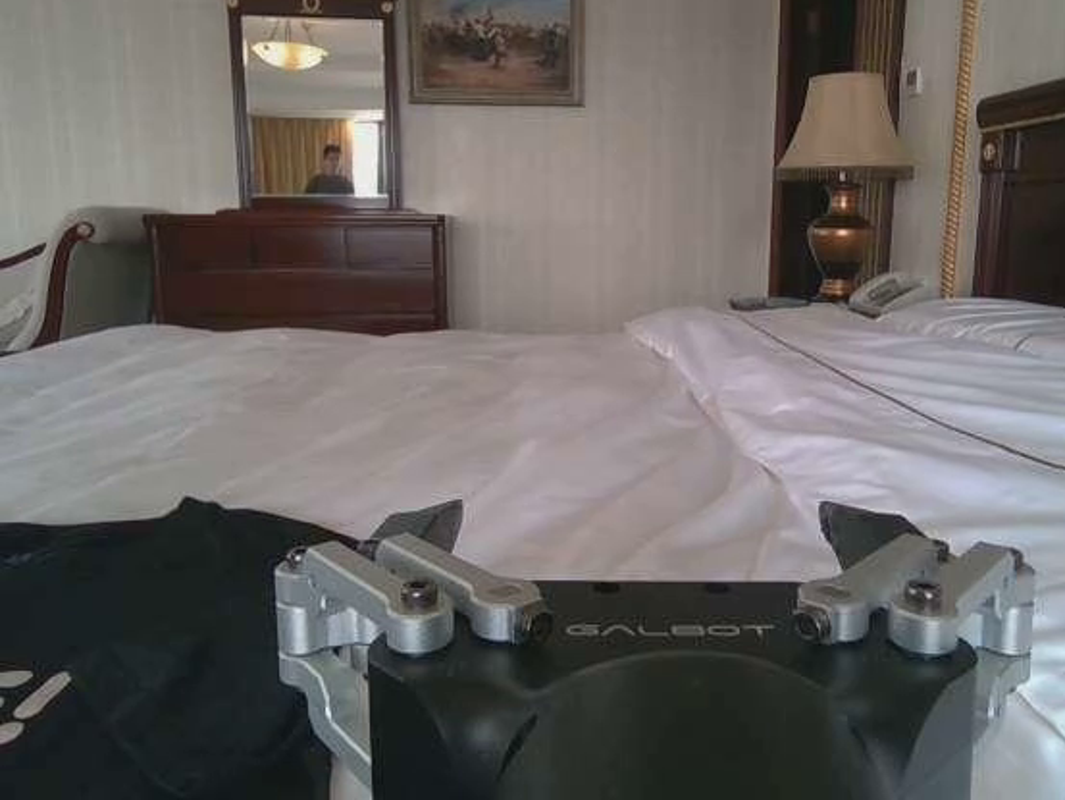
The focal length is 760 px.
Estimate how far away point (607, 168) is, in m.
3.626
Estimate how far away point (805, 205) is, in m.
3.644
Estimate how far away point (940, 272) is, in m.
2.291
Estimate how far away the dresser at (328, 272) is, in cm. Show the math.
Physical span: about 114.3 cm
Opposite edges: (155, 272), (445, 272)
Apparent span = 445 - 155 = 290 px
Distance = focal length * physical span / apparent span = 760 * 114.3 / 290 = 299.5 cm
